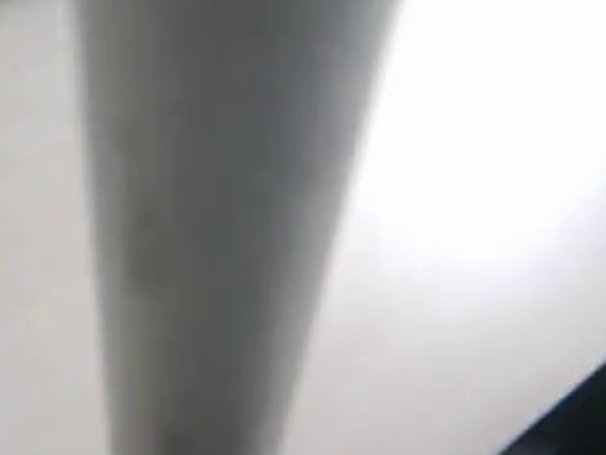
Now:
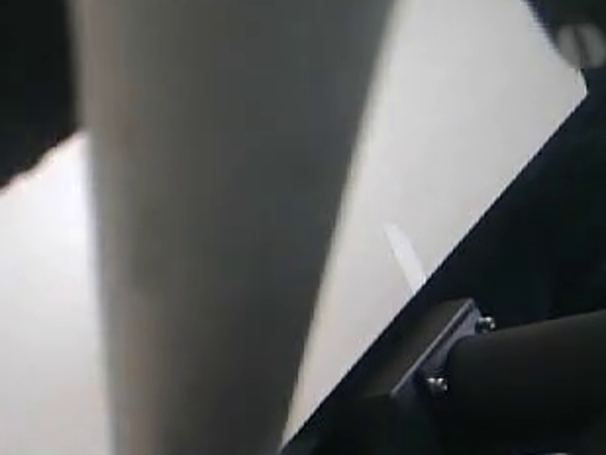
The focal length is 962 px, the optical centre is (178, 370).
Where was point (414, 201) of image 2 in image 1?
out of view
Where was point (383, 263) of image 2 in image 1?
out of view
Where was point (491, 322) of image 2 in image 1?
out of view
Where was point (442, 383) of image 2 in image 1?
out of view
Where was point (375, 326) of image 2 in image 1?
out of view
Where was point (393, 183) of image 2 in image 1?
out of view
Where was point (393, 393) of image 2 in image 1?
out of view
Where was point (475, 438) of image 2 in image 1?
out of view
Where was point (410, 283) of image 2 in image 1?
out of view
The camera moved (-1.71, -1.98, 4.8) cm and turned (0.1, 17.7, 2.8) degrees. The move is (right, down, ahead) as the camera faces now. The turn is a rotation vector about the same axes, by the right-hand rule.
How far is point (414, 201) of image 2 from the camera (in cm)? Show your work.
In image 1: out of view, so can't triangulate
Depth ≈ 52.7 cm
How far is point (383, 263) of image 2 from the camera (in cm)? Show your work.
In image 1: out of view, so can't triangulate
Depth ≈ 49.1 cm
